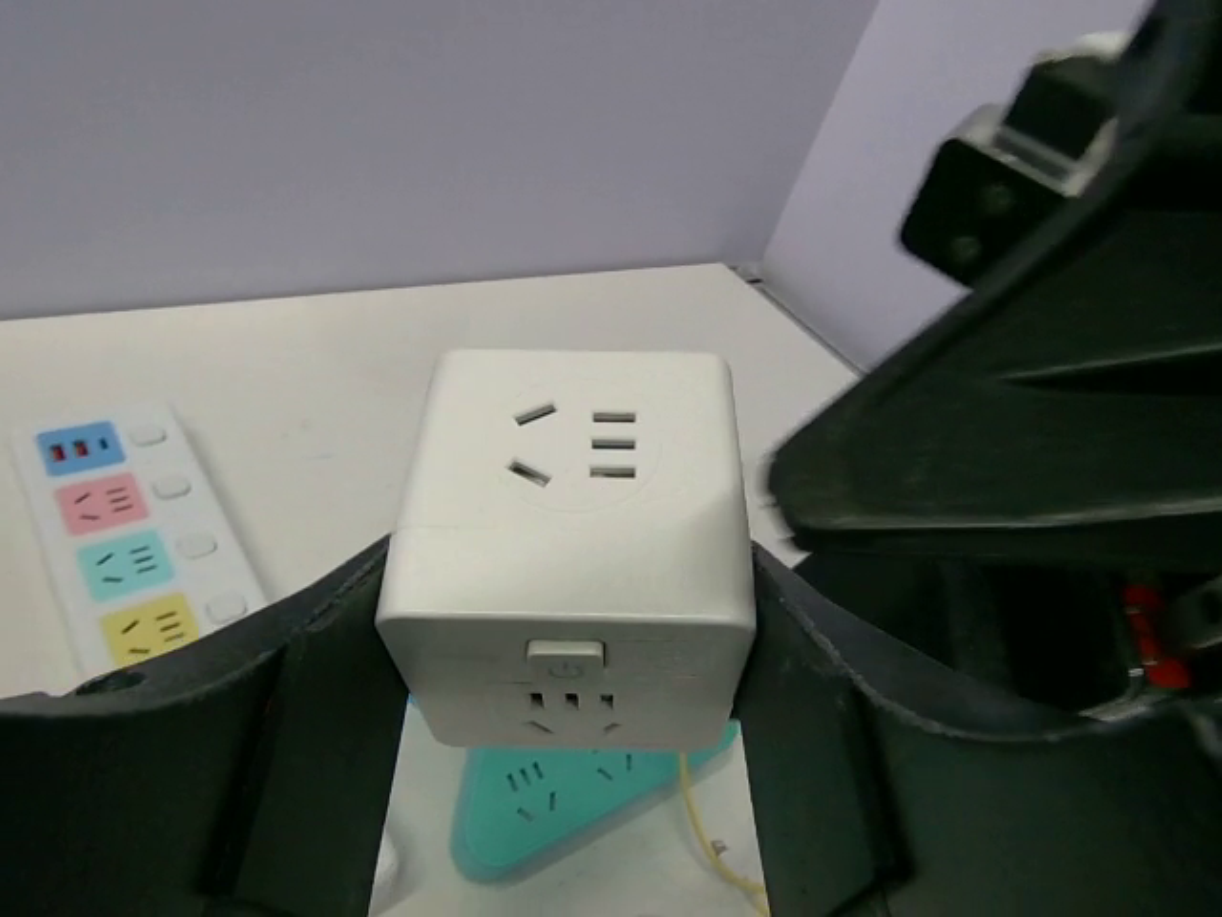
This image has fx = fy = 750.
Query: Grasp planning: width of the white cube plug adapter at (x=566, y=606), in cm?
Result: 5.7
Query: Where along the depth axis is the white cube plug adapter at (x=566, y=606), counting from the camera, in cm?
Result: 11.1
